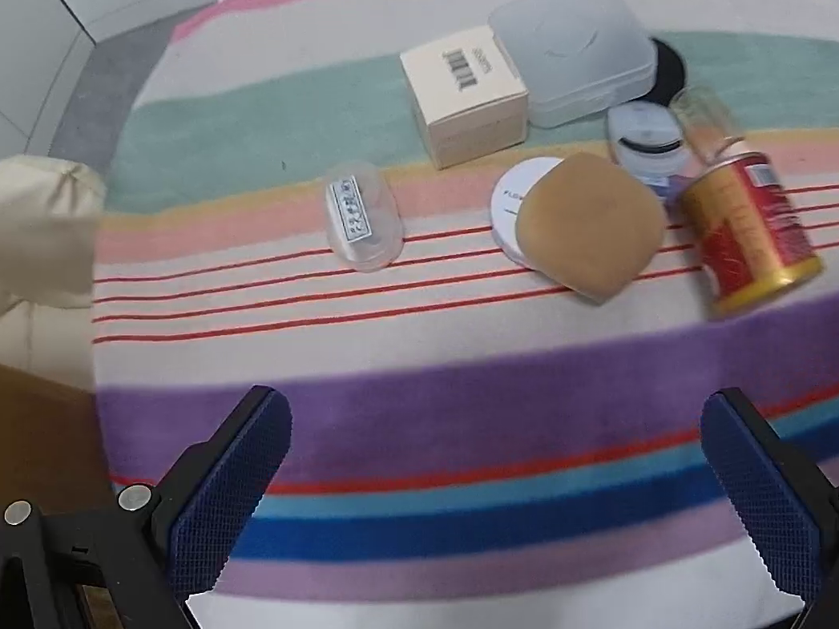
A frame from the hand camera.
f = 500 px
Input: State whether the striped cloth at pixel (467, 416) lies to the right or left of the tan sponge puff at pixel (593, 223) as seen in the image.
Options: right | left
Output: left
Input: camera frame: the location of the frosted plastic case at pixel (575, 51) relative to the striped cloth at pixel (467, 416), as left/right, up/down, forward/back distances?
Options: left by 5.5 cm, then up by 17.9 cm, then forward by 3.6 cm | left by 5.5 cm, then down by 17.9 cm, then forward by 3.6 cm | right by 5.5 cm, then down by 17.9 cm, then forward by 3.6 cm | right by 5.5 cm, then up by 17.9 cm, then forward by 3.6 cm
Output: right by 5.5 cm, then up by 17.9 cm, then forward by 3.6 cm
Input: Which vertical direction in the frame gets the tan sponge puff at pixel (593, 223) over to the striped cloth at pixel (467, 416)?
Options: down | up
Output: down
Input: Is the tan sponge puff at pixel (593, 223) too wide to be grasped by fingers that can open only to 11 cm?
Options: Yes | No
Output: No
